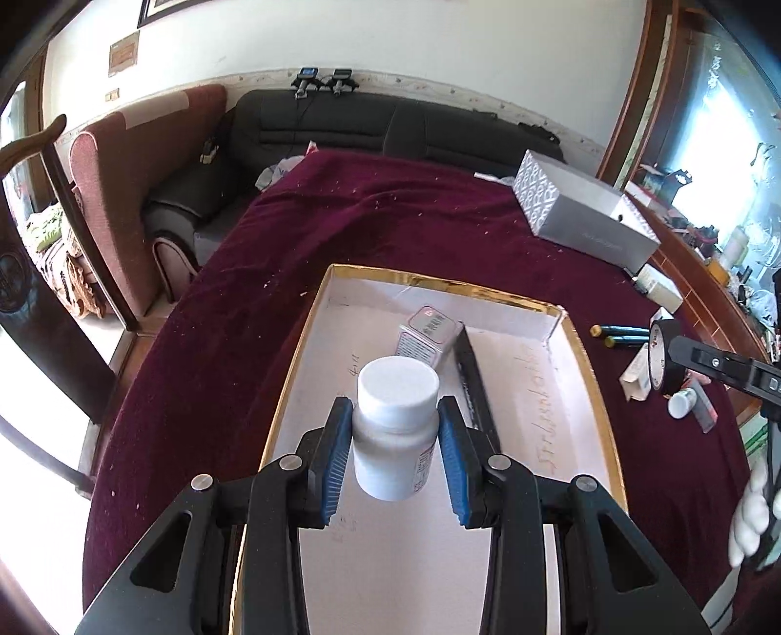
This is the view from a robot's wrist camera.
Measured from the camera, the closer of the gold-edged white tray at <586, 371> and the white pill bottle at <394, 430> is the white pill bottle.
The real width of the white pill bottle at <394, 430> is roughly 3 centimeters.
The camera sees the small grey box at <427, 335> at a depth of 19 centimeters.
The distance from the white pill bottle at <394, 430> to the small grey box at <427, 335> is 10 centimeters.
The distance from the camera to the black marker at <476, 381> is 21 centimeters.
